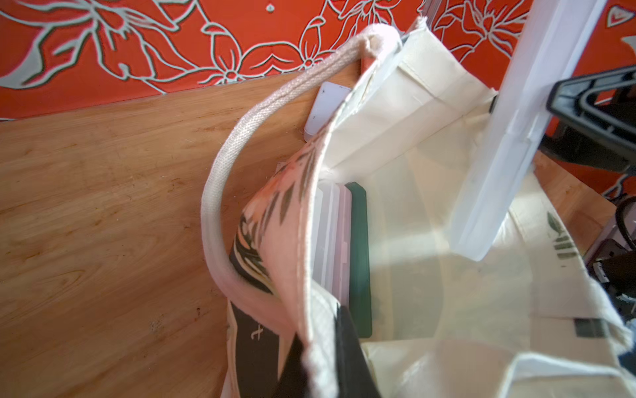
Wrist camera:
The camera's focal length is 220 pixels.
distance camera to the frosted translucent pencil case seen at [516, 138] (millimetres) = 156
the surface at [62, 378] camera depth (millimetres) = 231
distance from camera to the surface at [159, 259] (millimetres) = 307
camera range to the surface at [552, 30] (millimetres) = 126
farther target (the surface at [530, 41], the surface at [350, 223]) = surface at [350, 223]
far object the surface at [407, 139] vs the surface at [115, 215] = surface at [115, 215]
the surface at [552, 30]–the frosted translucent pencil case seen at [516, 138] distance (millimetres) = 59
